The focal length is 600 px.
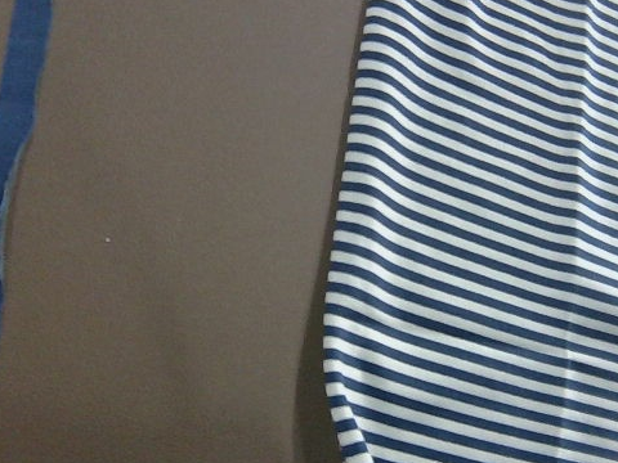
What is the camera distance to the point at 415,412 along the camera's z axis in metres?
0.182

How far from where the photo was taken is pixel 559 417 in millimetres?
195

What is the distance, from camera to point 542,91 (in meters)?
0.222

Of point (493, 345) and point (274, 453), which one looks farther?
point (493, 345)

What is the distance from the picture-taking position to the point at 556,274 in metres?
0.206

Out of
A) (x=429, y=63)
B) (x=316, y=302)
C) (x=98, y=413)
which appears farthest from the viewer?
(x=429, y=63)

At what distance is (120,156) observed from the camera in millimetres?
174

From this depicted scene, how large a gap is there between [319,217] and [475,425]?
0.082 meters

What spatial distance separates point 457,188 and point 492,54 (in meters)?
0.056

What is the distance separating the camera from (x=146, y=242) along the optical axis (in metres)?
0.171

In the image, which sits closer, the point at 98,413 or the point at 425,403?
the point at 98,413

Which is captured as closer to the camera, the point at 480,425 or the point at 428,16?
the point at 480,425

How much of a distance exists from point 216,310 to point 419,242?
0.226ft

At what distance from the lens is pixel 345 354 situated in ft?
0.586

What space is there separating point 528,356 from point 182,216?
0.398 feet

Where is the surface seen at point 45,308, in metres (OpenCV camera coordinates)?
(-0.069, 0.020, 0.162)

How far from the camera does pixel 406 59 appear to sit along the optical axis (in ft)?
0.673

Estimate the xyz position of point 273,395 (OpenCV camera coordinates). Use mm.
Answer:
(-10, 47, 171)

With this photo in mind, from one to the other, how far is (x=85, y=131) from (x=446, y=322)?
12.3cm

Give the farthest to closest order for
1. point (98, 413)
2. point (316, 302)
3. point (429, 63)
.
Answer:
point (429, 63), point (316, 302), point (98, 413)

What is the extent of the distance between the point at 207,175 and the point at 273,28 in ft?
0.176

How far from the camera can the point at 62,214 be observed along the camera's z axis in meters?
0.167

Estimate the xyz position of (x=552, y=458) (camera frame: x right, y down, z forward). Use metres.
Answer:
(0.080, 0.075, 0.191)
